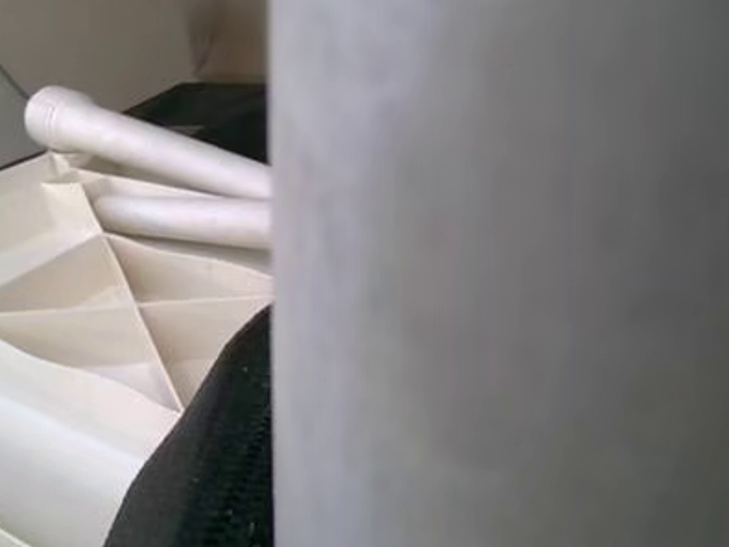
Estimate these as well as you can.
Question: Give the depth of pixel column 639, row 231 relative to the camera.
Answer: around 47 mm

Question: Say the depth of pixel column 606, row 466.
Answer: around 53 mm

Question: If I'm looking through this camera, how far away is pixel column 248, row 542?
Answer: around 64 mm

